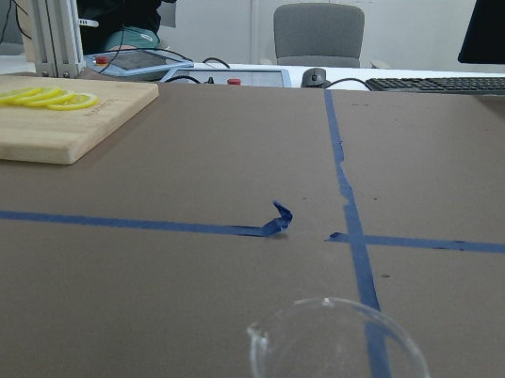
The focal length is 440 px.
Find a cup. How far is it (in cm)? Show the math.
Position in the image: (322, 343)
Edges: (251, 343), (414, 343)
Span in the image = 414 - 251 = 163 px
Physical span: about 7.8 cm
Distance from the camera = focal length * physical span / span in the image = 440 * 7.8 / 163 = 21.1 cm
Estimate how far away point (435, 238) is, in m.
0.293
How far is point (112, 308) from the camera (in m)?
0.226
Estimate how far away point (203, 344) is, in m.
0.205
